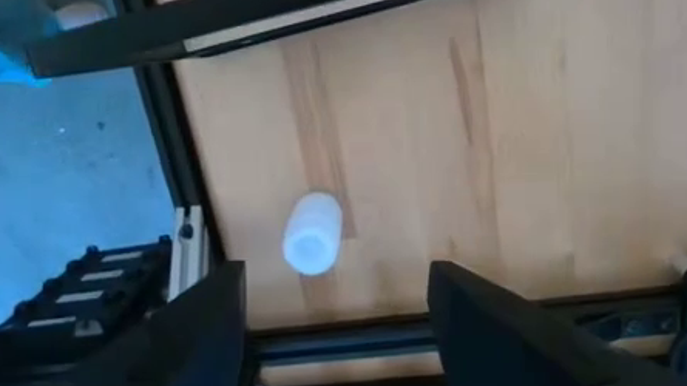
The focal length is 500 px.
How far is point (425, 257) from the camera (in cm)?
34.8
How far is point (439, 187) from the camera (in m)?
0.330
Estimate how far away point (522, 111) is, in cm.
30.6
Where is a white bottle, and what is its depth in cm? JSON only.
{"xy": [311, 241], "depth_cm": 29.1}
